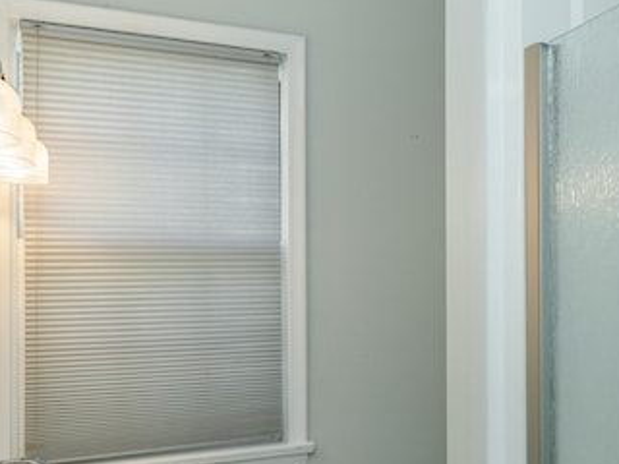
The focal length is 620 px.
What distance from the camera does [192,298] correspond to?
5.80 ft

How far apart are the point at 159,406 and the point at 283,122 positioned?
889 millimetres

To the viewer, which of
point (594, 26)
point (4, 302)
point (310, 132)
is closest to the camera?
point (594, 26)

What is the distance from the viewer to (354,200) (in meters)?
1.90

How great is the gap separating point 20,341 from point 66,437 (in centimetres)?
28

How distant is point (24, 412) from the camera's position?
1611 mm

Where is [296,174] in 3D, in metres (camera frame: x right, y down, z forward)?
(-0.03, -0.16, 1.83)

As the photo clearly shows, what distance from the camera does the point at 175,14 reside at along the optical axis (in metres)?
1.78

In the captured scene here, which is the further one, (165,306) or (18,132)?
(165,306)

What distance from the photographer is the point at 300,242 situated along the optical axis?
1.81 metres

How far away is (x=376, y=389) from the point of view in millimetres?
1871

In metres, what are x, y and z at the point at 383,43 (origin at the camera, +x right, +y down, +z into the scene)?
(0.24, -0.59, 1.97)

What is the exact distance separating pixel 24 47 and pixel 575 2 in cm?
135

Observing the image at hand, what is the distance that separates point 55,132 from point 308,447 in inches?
43.5

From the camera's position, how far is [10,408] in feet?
5.18

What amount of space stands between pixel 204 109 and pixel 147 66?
183 mm

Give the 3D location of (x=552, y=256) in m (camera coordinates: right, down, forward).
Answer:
(0.40, 0.04, 0.99)

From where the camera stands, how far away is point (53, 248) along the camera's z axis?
1671mm

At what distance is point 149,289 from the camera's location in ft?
5.69

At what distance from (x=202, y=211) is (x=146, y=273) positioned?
231 mm

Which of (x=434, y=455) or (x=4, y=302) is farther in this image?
(x=434, y=455)

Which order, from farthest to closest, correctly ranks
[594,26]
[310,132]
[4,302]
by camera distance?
[310,132]
[4,302]
[594,26]

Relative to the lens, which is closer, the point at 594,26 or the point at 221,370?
the point at 594,26
